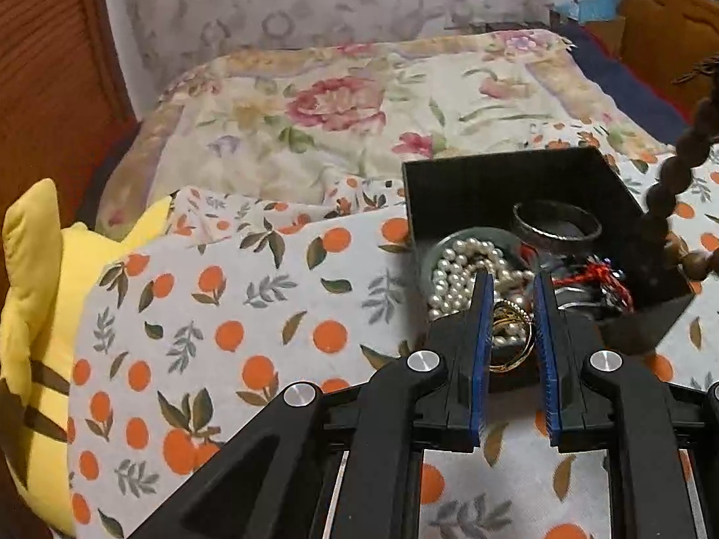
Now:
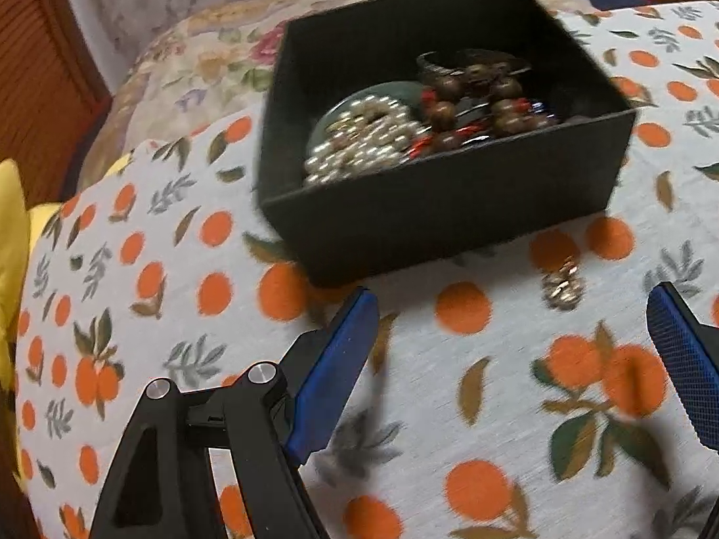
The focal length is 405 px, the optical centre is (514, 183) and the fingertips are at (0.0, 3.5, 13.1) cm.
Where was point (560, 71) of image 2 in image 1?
[624, 230]
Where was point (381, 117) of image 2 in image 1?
[482, 259]
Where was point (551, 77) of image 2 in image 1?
[614, 231]
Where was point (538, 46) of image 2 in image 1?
[605, 203]
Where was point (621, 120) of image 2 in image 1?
[684, 301]
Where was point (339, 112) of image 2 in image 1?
[444, 248]
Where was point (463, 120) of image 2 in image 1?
[554, 273]
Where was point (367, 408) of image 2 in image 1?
[485, 491]
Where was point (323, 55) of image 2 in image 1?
[430, 190]
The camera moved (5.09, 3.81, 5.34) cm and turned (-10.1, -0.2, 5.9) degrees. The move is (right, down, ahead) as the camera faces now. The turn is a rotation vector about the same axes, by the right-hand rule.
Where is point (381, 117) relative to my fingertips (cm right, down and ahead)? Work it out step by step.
In image 1: (482, 259)
Lens distortion: small
Without the rotation = (482, 259) rotated by (10.1, 0.2, -5.9) degrees = (488, 190)
Disparity in x = 488 - 381 = 107 px
Pixels from centre = 488 - 514 = -26 px
Depth = (focal length · move right - pixels from centre · move ahead) / disparity = (405 · 5.09 - (-26) · 5.34) / 107 = (2061.45 - (-138.84)) / 107 = 2200.29 / 107 = 20.6 cm
Right of the camera ≈ -7.1 cm
Down from the camera ≈ -3.5 cm
Offset = (right, down, depth) - fingertips = (-7.1, -3.5, 20.6) - (0.0, 3.5, 13.1) = (-7.1, -7.0, 7.5) cm
Between the fingers? no
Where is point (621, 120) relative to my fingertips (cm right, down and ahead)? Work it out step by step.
In image 1: (684, 301)
Lens distortion: too large to triangulate
Estimated depth ≈ 13.1 cm
Right of the camera ≈ 3.6 cm
Down from the camera ≈ -2.1 cm
Offset = (right, down, depth) - fingertips = (3.6, -2.1, 13.1) - (0.0, 3.5, 13.1) = (3.6, -5.6, 0.0) cm
Between the fingers? no
